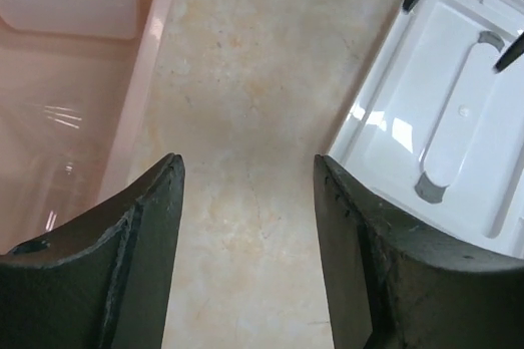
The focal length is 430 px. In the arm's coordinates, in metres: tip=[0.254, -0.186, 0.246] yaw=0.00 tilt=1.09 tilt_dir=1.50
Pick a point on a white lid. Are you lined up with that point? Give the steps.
White lid: at (466, 121)
Spot straight below the gripper: (208, 192)
Error right in the picture ≈ 0.263 m
Error up in the picture ≈ 0.073 m
Picture right, in the arm's axes = (cos(yaw), sin(yaw)) = (cos(0.00), sin(0.00)) = (1.000, 0.000)
Picture up, in the arm's axes = (-sin(yaw), cos(yaw)) = (0.000, 1.000)
Move = error right × picture right + error up × picture up = 0.263 × (1.000, 0.000) + 0.073 × (0.000, 1.000) = (0.263, 0.073) m
Target = tip + move = (0.254, -0.186) + (0.263, 0.073) = (0.517, -0.113) m
Length of the move = √(0.263² + 0.073²) = 0.273 m
Lined up (within 0.02 m)? 0.273 ≥ 0.02, so no
